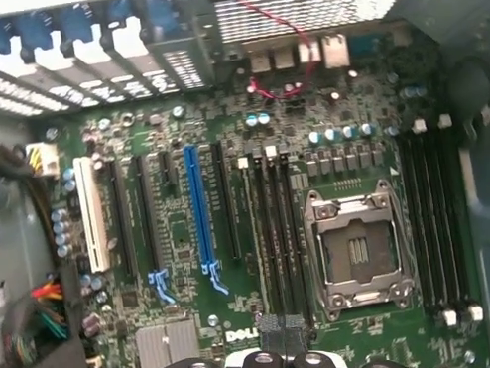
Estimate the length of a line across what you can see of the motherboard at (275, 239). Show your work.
Real span ≈ 30.9 cm
Edge pixels: (80, 270), (466, 209)
Span in pixels = √((466 − 80)² + (270 − 209)²) = 391 px
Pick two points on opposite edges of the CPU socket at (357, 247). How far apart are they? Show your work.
Real span ≈ 8.5 cm
Edge pixels: (348, 198), (368, 304)
Span in pixels = √((368 − 348)² + (304 − 198)²) = 108 px
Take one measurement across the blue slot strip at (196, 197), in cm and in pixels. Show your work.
Real span ≈ 11.1 cm
Edge pixels: (185, 147), (217, 289)
Span in pixels = √((217 − 185)² + (289 − 147)²) = 146 px
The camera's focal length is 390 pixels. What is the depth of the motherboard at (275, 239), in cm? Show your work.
Depth = focal length × real span ÷ span in pixels = 390 × 30.9 ÷ 391 = 30.8 cm
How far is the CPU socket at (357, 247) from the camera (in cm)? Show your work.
Depth = focal length × real span ÷ span in pixels = 390 × 8.5 ÷ 108 = 30.7 cm
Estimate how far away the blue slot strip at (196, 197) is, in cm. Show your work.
Depth = focal length × real span ÷ span in pixels = 390 × 11.1 ÷ 146 = 29.7 cm
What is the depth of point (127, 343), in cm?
30.7
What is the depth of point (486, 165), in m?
0.28
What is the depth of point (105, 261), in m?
0.30
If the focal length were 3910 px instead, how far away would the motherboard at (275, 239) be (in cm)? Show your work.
Depth = focal length × real span ÷ span in pixels = 3910 × 30.9 ÷ 391 = 309.0 cm
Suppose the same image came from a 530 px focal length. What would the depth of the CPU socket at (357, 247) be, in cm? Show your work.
Depth = focal length × real span ÷ span in pixels = 530 × 8.5 ÷ 108 = 41.7 cm
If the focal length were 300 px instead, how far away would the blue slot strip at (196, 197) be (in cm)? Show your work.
Depth = focal length × real span ÷ span in pixels = 300 × 11.1 ÷ 146 = 22.8 cm
